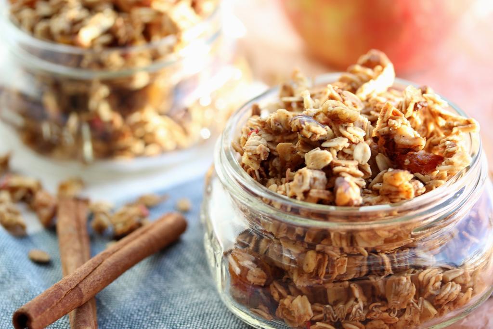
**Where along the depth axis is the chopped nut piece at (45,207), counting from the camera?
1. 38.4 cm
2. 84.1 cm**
1.

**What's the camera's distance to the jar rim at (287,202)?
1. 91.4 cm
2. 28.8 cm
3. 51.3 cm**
2.

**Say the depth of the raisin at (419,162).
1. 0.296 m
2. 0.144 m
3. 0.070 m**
1.

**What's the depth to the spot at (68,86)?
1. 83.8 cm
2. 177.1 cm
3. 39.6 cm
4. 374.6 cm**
3.

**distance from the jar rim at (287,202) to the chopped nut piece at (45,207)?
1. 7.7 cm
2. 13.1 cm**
2.

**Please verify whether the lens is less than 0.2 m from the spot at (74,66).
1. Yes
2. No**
2.

